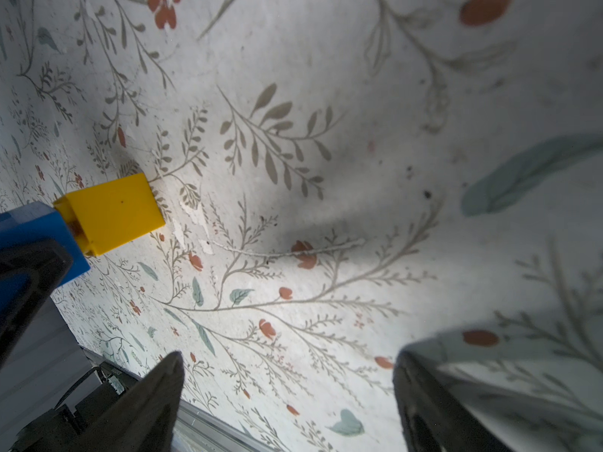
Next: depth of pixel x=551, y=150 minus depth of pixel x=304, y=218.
-4.1 cm
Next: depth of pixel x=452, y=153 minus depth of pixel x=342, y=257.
-3.0 cm
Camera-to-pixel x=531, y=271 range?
6.5 cm
